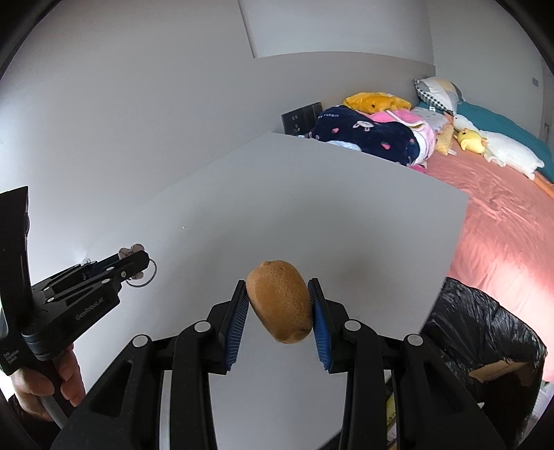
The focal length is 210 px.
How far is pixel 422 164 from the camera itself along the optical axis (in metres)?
0.72

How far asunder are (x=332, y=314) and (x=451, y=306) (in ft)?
1.01

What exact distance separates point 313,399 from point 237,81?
1.883ft

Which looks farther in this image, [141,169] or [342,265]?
[141,169]

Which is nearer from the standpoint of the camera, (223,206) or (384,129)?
(223,206)

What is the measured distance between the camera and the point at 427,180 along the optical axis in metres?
0.28

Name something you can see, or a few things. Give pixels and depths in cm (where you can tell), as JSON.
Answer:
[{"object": "black bag", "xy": [485, 332]}, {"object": "brown kiwi", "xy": [280, 301], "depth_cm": 9.8}, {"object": "pink sheet", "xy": [502, 224]}]

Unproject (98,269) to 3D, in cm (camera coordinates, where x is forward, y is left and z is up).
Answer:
(14.6, 17.3, -3.4)

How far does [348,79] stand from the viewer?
62.4cm

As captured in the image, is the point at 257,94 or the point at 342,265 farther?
the point at 257,94

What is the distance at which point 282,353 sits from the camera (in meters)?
0.16

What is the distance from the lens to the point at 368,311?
6.86 inches

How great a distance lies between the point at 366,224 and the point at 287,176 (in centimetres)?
16.6

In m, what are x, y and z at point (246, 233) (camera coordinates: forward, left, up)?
(0.276, 0.044, 0.000)

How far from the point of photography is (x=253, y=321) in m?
0.19

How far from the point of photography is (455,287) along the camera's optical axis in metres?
0.24

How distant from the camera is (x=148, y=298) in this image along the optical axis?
0.23 m

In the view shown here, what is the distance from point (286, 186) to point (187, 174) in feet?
0.83
